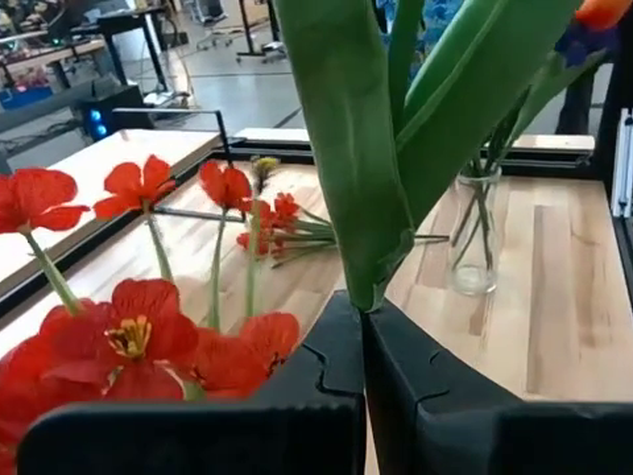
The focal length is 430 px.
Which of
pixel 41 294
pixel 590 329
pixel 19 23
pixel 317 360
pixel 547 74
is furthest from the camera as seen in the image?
pixel 19 23

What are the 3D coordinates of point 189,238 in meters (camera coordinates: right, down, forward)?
(-0.197, 0.001, 0.668)

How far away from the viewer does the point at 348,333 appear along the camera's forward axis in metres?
0.080

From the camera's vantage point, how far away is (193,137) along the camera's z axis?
2.003 ft

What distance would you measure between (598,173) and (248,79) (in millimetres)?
4964

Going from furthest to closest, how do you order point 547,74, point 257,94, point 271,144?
point 257,94 > point 271,144 > point 547,74

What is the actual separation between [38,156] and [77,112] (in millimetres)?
461

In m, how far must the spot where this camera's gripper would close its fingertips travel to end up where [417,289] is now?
0.405

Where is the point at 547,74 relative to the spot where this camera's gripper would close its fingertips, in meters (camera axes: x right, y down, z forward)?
(0.174, -0.151, 0.229)

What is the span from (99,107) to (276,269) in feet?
11.038

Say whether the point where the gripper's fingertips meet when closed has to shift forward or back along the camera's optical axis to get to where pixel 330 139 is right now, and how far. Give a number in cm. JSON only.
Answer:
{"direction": "back", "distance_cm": 3.2}

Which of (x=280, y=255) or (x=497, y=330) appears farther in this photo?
(x=280, y=255)

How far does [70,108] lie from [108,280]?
3.428 m

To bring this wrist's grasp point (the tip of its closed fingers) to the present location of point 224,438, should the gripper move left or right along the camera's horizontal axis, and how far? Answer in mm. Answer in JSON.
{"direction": "left", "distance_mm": 20}

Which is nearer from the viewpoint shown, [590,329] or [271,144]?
[590,329]

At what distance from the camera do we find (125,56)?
13.750 ft

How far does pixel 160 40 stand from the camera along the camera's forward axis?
449.8cm

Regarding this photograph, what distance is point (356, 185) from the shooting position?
81 mm

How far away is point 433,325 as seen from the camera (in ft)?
1.470

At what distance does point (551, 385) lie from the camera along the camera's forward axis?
0.367 meters

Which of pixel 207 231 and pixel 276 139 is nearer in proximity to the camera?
pixel 207 231

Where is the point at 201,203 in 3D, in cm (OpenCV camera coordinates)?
(-20.4, -6.0, 76.3)

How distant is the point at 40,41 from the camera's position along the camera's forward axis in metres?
3.113

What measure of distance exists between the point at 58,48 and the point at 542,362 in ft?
12.351

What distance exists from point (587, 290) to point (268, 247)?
39.6cm

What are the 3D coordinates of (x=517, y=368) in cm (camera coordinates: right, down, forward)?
(18.6, 12.1, 38.8)

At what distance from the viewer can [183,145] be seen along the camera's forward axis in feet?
1.927
